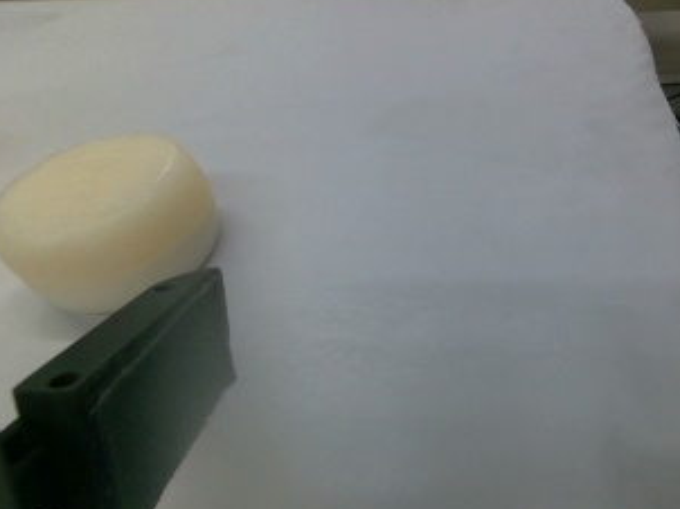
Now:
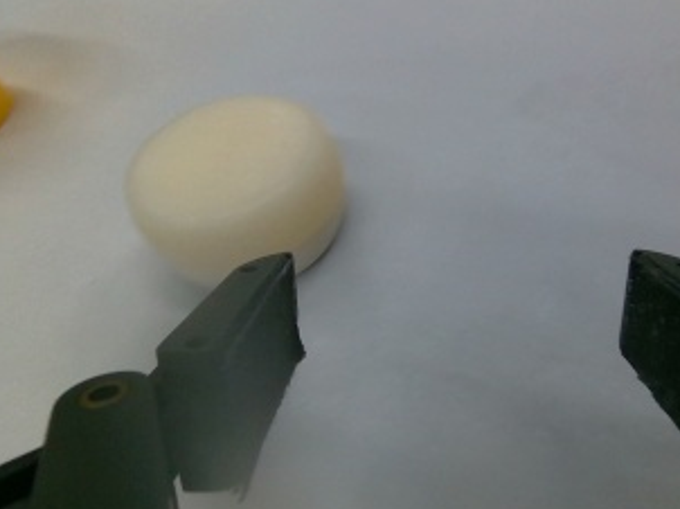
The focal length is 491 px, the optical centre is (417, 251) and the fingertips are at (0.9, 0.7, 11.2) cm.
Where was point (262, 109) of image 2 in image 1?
[127, 143]
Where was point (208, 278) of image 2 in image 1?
[85, 301]
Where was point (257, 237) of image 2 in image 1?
[125, 250]
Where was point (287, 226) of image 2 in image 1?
[152, 234]
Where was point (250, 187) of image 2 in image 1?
[112, 204]
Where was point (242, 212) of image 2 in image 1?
[104, 225]
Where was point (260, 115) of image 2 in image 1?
[124, 148]
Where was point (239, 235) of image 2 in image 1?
[104, 246]
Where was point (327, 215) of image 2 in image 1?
[195, 225]
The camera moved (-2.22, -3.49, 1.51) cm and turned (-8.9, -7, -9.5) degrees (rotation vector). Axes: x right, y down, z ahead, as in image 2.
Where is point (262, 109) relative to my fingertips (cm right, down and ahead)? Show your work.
Same point in image 1: (127, 143)
Lens distortion: small
With the camera's turn undone = (127, 143) rotated by (8.9, 7, 9.5) degrees = (217, 27)
Parallax in y = 27 - 109 = -82 px
Pixels from centre = 27 - 251 = -224 px
Depth = (focal length * move down - pixels from centre * move ahead) / parallax = (491 * (-3.49) - (-224) * 1.51) / (-82) = (-1713.59 - (-338.24)) / (-82) = -1375.35 / (-82) = 16.8 cm
Right of the camera = (x - centre x) * depth / focal length = (262 - 417) * 16.8 / 491 = -5.3 cm
Down from the camera = (y - centre y) * depth / focal length = (109 - 251) * 16.8 / 491 = -4.9 cm
Offset = (right, down, depth) - fingertips = (-5.3, -4.9, 16.8) - (0.9, 0.7, 11.2) = (-6.2, -5.6, 5.6) cm
If I closed now, would that point be between the fingertips? no
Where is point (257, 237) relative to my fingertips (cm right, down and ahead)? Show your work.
Same point in image 1: (125, 250)
Lens distortion: small
With the camera's turn undone = (125, 250) rotated by (8.9, 7, 9.5) degrees = (206, 134)
Parallax in y = 134 - 237 = -103 px
Pixels from centre = 134 - 251 = -117 px
Depth = (focal length * move down - pixels from centre * move ahead) / parallax = (491 * (-3.49) - (-117) * 1.51) / (-103) = (-1713.59 - (-176.67)) / (-103) = -1536.92 / (-103) = 14.9 cm
Right of the camera = (x - centre x) * depth / focal length = (257 - 417) * 14.9 / 491 = -4.9 cm
Down from the camera = (y - centre y) * depth / focal length = (237 - 251) * 14.9 / 491 = -0.4 cm
Offset = (right, down, depth) - fingertips = (-4.9, -0.4, 14.9) - (0.9, 0.7, 11.2) = (-5.8, -1.1, 3.7) cm
If I closed now, would that point be between the fingertips? no
